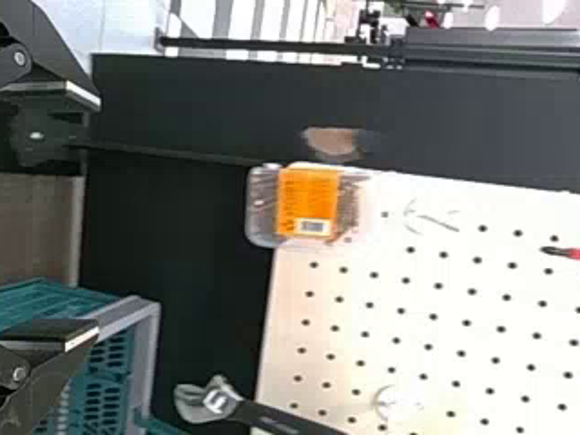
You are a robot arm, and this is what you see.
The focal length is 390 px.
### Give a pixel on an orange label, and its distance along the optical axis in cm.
column 307, row 202, 29.0 centimeters

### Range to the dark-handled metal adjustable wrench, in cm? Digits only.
31.3

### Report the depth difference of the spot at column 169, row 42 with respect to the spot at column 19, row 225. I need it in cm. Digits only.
152.3

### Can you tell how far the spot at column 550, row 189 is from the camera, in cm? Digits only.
36.8

